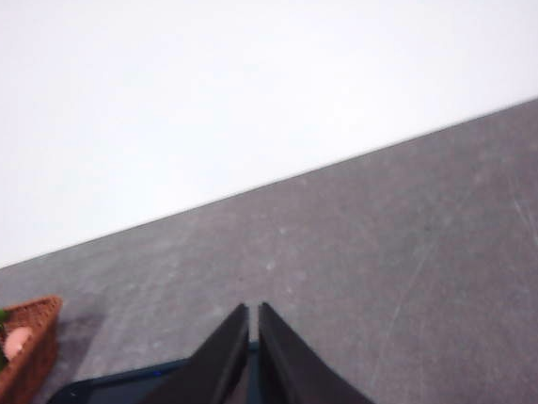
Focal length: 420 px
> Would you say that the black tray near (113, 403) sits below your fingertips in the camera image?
Yes.
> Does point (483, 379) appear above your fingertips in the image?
No.
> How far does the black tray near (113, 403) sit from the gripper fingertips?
I'd put it at 340 mm.
